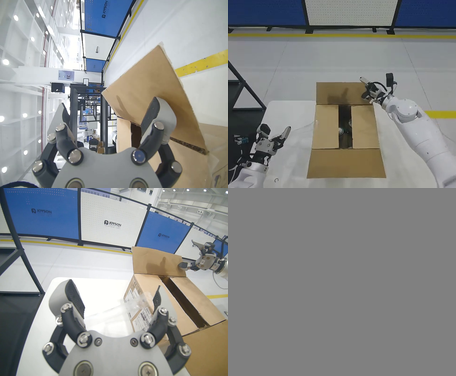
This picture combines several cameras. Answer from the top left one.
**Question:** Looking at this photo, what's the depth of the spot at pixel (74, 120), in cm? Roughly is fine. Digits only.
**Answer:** 84

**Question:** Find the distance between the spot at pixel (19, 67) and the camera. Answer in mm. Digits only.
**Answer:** 2844

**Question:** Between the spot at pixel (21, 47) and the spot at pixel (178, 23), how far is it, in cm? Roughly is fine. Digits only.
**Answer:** 466

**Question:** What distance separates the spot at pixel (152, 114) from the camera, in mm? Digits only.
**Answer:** 81

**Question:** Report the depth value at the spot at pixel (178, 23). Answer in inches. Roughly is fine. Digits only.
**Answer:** 34

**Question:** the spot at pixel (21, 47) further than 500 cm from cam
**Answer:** No

